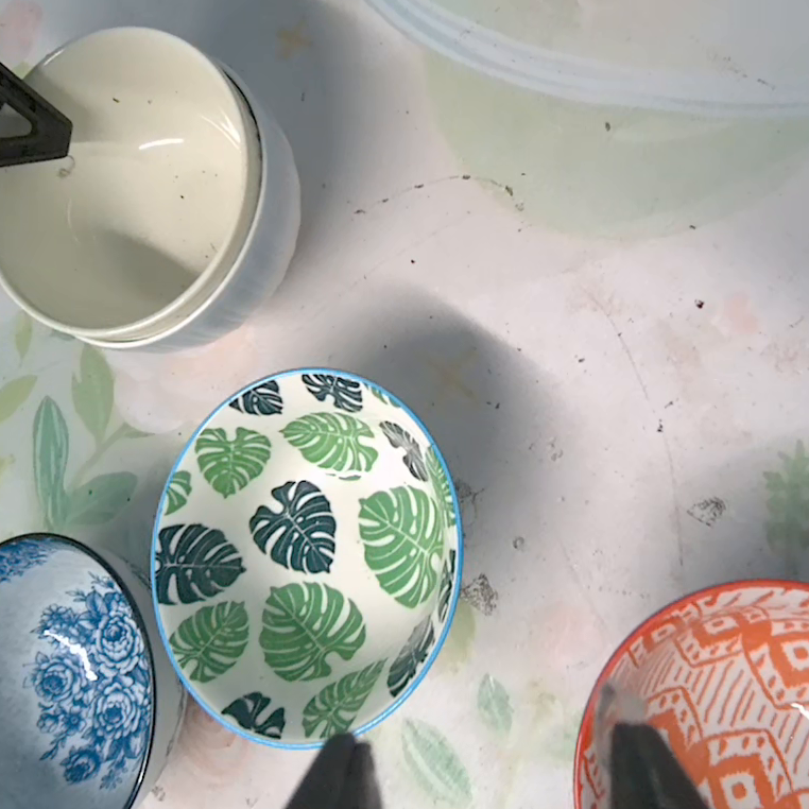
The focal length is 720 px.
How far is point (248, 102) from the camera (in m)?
0.28
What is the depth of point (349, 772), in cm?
8.3
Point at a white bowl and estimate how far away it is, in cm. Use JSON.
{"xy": [112, 230], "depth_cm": 31.0}
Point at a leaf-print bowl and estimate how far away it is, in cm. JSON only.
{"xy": [309, 518], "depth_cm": 30.0}
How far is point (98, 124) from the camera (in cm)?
30.2
